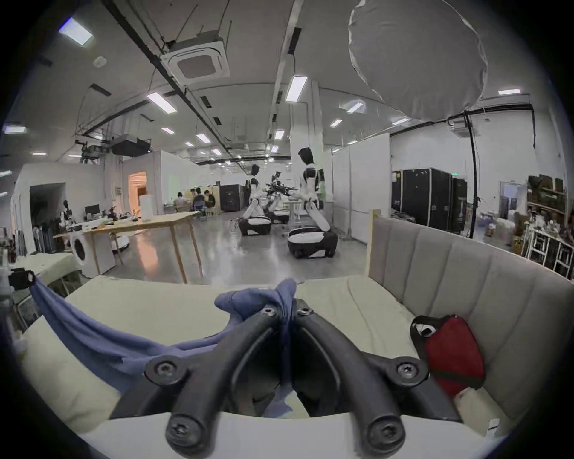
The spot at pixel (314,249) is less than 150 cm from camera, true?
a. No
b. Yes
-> a. No
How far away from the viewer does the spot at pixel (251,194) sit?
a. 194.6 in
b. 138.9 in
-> b. 138.9 in
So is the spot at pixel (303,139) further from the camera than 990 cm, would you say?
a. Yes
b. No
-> b. No
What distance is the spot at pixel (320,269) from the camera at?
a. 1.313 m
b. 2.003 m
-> b. 2.003 m
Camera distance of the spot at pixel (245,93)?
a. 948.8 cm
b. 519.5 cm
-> b. 519.5 cm
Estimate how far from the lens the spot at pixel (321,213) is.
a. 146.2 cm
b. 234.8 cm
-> b. 234.8 cm
